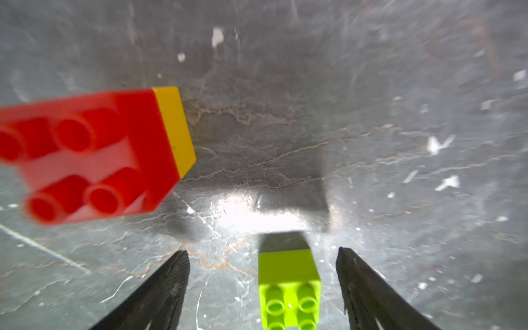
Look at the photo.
The lime lego brick seen at (288, 285) is at a depth of 3.6 in.
The lateral correction needed for the lime lego brick seen at (288, 285) is to the right.
